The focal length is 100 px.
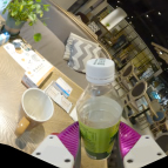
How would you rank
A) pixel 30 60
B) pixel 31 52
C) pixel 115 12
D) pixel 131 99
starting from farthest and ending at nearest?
pixel 115 12 > pixel 131 99 > pixel 31 52 > pixel 30 60

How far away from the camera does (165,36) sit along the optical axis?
2756mm

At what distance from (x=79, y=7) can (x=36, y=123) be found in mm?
4829

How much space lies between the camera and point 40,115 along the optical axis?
273mm

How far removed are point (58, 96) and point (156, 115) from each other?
3142 millimetres

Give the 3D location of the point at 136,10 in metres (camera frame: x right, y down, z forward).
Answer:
(2.182, -3.318, 3.187)

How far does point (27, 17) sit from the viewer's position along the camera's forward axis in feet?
1.20

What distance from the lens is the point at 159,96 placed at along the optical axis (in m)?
4.40

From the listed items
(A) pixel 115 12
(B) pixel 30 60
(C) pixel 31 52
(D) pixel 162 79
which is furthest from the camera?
(D) pixel 162 79

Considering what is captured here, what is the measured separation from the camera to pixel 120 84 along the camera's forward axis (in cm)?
282.1

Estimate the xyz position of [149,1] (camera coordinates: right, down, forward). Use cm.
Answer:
(203.7, -279.2, 198.8)

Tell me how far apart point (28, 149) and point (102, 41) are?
17.804ft

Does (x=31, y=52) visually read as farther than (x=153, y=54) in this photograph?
No

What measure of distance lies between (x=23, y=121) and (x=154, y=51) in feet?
20.88

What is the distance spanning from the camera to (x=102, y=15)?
5049 millimetres

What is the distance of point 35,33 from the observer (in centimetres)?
44.5

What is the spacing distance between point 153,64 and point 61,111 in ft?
20.27

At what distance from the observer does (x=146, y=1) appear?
2.16 meters

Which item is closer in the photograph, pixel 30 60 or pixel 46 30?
pixel 30 60

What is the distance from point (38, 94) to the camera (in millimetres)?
262

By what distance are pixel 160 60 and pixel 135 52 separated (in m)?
1.60

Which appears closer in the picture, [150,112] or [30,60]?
[30,60]

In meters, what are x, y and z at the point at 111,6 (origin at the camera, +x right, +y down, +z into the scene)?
(1.386, -4.602, 4.623)
